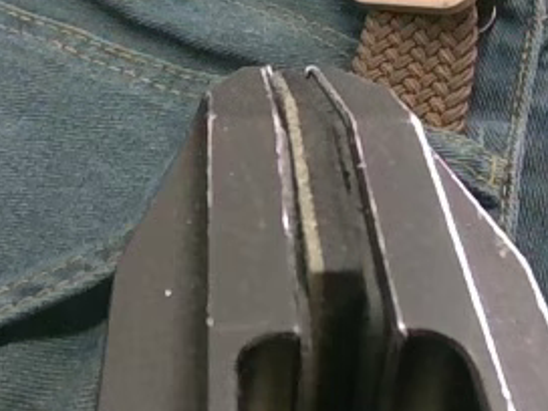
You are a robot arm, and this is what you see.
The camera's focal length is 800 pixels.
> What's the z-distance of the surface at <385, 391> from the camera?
About 6.4 cm.
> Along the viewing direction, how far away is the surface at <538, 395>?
Around 6.0 cm.
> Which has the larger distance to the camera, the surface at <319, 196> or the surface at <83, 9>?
The surface at <83, 9> is deeper.
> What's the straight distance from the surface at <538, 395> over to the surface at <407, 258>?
I'd say 1.3 cm.
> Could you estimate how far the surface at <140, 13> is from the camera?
Its depth is about 21.9 cm.
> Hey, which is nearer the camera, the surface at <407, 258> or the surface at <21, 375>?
The nearer one is the surface at <407, 258>.
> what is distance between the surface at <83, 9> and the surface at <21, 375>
Approximately 10.8 cm.
